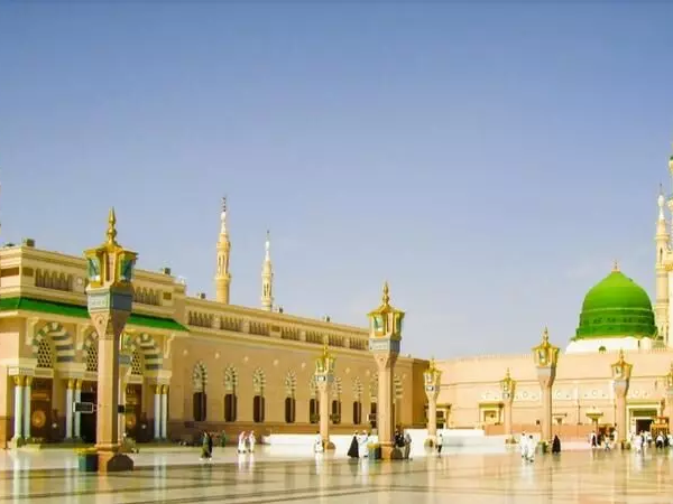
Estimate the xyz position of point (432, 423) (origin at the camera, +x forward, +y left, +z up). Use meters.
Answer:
(48.33, -4.40, -7.90)

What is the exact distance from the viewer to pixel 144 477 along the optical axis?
68.0 feet

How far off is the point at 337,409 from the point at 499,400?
49.6 feet

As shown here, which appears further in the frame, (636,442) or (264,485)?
(636,442)

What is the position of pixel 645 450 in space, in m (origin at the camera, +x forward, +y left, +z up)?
(44.09, -13.02, -8.39)

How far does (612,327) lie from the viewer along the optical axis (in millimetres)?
73384

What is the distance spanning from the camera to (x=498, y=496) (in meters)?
16.6

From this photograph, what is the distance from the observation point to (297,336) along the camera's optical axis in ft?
195

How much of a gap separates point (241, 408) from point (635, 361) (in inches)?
1052

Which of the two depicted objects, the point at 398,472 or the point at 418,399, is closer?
the point at 398,472

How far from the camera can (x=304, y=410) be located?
5877 cm

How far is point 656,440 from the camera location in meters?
50.8

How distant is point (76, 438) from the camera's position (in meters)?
40.7

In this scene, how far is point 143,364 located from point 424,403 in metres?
31.4

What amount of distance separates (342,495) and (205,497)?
87.6 inches

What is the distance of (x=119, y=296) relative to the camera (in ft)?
76.4

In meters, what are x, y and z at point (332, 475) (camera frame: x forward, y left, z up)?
(22.39, 0.08, -4.75)

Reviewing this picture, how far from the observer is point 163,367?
4581 cm

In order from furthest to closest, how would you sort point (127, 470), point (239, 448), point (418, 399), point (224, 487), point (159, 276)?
1. point (418, 399)
2. point (159, 276)
3. point (239, 448)
4. point (127, 470)
5. point (224, 487)

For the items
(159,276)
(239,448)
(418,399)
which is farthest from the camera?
(418,399)

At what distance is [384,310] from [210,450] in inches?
266

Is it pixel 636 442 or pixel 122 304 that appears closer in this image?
pixel 122 304

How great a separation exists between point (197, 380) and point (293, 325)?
9349mm
